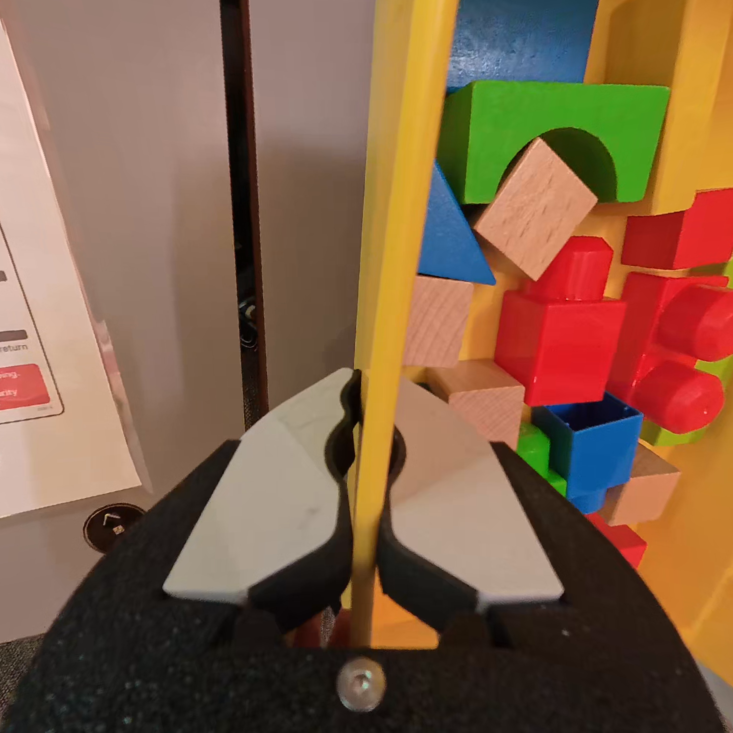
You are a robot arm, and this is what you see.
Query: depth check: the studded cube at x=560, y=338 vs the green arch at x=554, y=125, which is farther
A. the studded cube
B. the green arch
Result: A. the studded cube
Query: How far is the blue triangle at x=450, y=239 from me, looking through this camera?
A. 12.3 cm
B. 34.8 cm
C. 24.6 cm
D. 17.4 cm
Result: A. 12.3 cm
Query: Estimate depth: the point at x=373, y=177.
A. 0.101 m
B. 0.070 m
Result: A. 0.101 m
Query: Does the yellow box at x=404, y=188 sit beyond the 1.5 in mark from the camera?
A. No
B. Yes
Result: B. Yes
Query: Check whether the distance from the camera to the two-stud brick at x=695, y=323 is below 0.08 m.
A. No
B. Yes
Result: A. No
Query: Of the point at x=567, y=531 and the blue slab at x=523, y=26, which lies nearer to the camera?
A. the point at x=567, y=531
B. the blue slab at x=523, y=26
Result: A. the point at x=567, y=531
